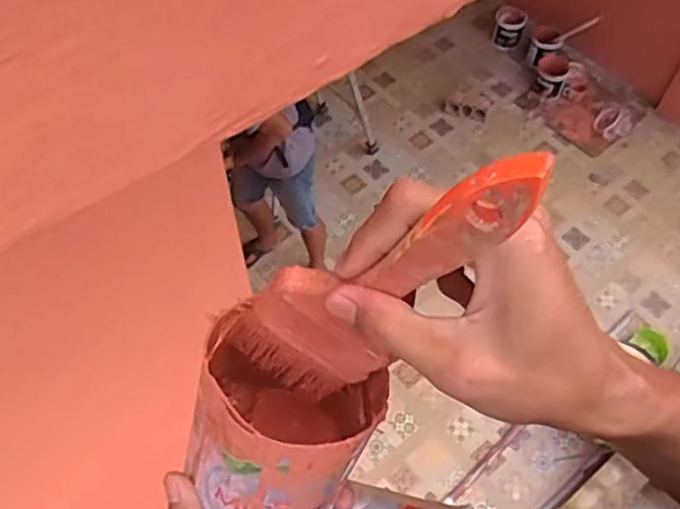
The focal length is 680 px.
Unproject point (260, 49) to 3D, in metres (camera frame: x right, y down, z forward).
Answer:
(-0.028, -0.073, 0.241)

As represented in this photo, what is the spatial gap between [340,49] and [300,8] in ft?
0.097

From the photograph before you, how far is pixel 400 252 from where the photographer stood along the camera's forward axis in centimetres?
24.9

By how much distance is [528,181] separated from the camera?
202mm

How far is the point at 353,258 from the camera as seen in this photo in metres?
0.268

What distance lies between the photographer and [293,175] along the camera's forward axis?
2685 mm

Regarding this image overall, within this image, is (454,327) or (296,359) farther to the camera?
(296,359)

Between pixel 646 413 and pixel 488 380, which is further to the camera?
pixel 646 413

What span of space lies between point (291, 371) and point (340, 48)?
0.518 feet

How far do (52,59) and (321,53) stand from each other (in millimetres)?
105

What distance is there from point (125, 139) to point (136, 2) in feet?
0.167

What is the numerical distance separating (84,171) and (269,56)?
77 mm

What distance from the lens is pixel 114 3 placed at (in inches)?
7.35

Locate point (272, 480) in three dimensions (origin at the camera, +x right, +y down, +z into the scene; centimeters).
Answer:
(-3.1, 10.3, 30.9)

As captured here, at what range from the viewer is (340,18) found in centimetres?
25.6

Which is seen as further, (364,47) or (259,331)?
(259,331)

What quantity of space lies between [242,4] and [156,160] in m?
0.062

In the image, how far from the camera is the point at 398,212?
0.250 m

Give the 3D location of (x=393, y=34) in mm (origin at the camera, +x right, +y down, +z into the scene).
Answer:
(22, -91, 280)

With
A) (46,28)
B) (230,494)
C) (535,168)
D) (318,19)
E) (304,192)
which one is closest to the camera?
(46,28)

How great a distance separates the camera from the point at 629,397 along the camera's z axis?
0.277m

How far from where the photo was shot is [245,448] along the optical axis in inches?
11.78

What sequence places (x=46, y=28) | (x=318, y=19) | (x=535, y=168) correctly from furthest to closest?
(x=318, y=19) > (x=535, y=168) > (x=46, y=28)
